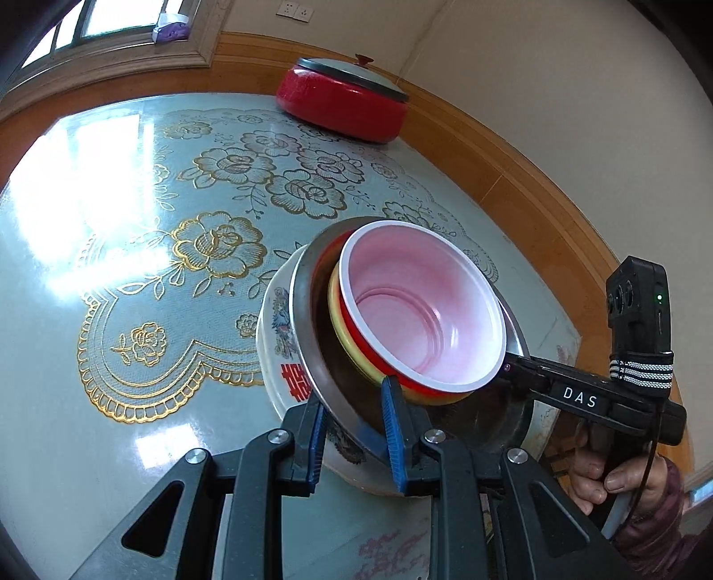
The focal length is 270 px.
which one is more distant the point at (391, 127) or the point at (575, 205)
The point at (575, 205).

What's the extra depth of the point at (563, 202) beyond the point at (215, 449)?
Roughly 73 cm farther from the camera.

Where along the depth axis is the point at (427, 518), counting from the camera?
Looks like 16 cm.

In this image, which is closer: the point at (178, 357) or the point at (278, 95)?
The point at (178, 357) is closest.

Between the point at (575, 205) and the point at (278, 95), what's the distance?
roughly 119 cm

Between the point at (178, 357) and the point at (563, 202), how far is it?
Around 136 cm.

